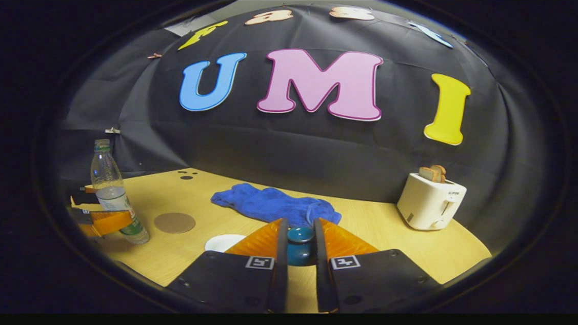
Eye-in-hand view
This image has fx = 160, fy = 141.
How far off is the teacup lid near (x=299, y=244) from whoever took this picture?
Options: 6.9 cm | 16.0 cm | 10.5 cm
10.5 cm

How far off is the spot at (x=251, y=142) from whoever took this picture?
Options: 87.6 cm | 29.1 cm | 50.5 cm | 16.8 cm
50.5 cm

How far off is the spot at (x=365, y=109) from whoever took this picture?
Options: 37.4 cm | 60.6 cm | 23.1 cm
37.4 cm

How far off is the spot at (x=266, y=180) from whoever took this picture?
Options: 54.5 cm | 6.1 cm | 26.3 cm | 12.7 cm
54.5 cm

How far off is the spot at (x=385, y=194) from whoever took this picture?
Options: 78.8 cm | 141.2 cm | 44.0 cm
44.0 cm

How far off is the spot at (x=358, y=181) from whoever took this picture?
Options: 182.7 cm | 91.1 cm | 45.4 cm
45.4 cm

